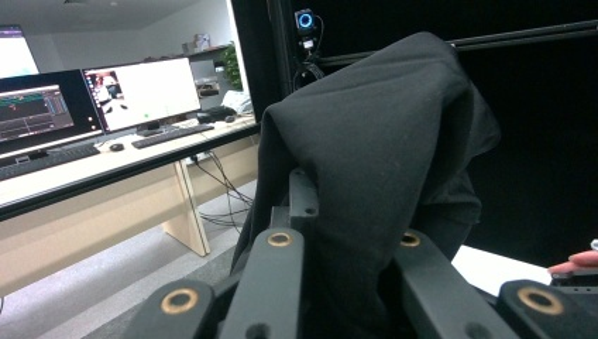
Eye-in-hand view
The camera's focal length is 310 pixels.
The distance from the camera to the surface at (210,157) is 1.77 meters.
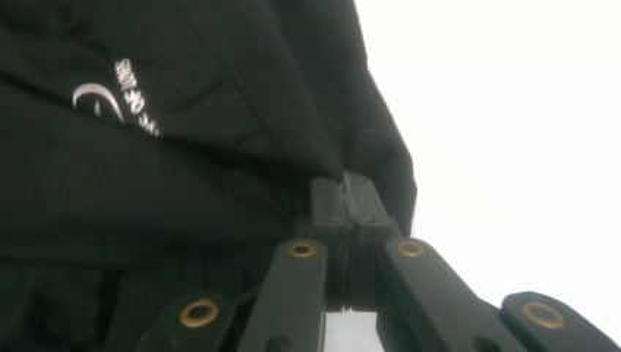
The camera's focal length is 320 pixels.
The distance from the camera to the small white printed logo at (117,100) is 0.14 meters.
